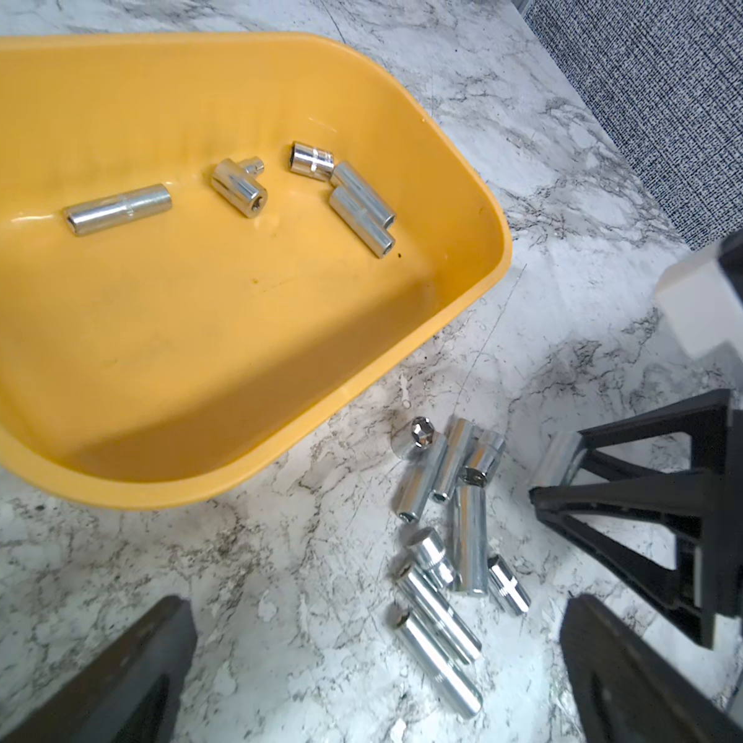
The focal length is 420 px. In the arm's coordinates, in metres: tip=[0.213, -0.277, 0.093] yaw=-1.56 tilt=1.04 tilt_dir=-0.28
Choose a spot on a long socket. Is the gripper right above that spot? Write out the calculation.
Long socket: pixel (471, 540)
Where the gripper would land: (278, 617)
Offset right in the image ≈ 0.085 m
Offset up in the image ≈ 0.030 m
Image right, in the arm's axes = (cos(yaw), sin(yaw)) = (cos(-1.56), sin(-1.56)) = (0.011, -1.000)
Image up, in the arm's axes = (-sin(yaw), cos(yaw)) = (1.000, 0.011)
Move = offset right · image right + offset up · image up = 0.085 · (0.011, -1.000) + 0.030 · (1.000, 0.011) = (0.031, -0.085) m
Goal = tip + move = (0.213, -0.277) + (0.031, -0.085) = (0.244, -0.362) m
Distance to move = √(0.031² + (-0.085)²) = 0.090 m
Lined up (within 0.02 m)? 0.090 ≥ 0.02, so no
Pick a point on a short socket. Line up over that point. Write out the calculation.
Short socket: pixel (512, 597)
Where the gripper would land: (278, 617)
Offset right in the image ≈ 0.112 m
Offset up in the image ≈ 0.008 m
Image right, in the arm's axes = (cos(yaw), sin(yaw)) = (cos(-1.56), sin(-1.56)) = (0.011, -1.000)
Image up, in the arm's axes = (-sin(yaw), cos(yaw)) = (1.000, 0.011)
Move = offset right · image right + offset up · image up = 0.112 · (0.011, -1.000) + 0.008 · (1.000, 0.011) = (0.009, -0.112) m
Goal = tip + move = (0.213, -0.277) + (0.009, -0.112) = (0.222, -0.389) m
Distance to move = √(0.009² + (-0.112)²) = 0.112 m
Lined up to begin with (within 0.02 m)? 0.112 ≥ 0.02, so no
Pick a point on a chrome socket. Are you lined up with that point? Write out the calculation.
Chrome socket: pixel (116, 210)
Where the gripper would land: (278, 617)
Offset right in the image ≈ -0.093 m
Offset up in the image ≈ 0.150 m
Image right, in the arm's axes = (cos(yaw), sin(yaw)) = (cos(-1.56), sin(-1.56)) = (0.011, -1.000)
Image up, in the arm's axes = (-sin(yaw), cos(yaw)) = (1.000, 0.011)
Move = offset right · image right + offset up · image up = -0.093 · (0.011, -1.000) + 0.150 · (1.000, 0.011) = (0.149, 0.095) m
Goal = tip + move = (0.213, -0.277) + (0.149, 0.095) = (0.362, -0.182) m
Distance to move = √(0.149² + 0.095²) = 0.177 m
Lined up (within 0.02 m)? 0.177 ≥ 0.02, so no
